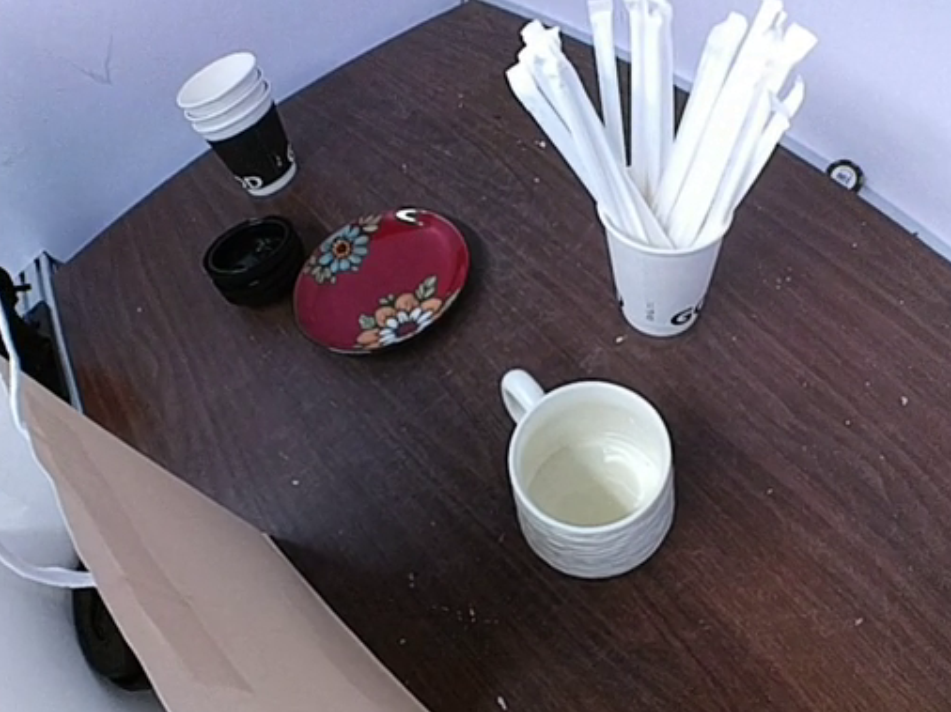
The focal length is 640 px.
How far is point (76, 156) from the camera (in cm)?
62.2
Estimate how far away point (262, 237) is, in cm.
54.0
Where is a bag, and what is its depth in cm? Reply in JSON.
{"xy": [280, 682], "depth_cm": 21.5}
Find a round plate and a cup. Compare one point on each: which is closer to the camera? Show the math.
Round plate: pixel (382, 278), depth ~ 52.7 cm
Cup: pixel (591, 448), depth ~ 39.2 cm
Compare the depths: 39.2 < 52.7
Closer: cup
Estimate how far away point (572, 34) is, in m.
0.69
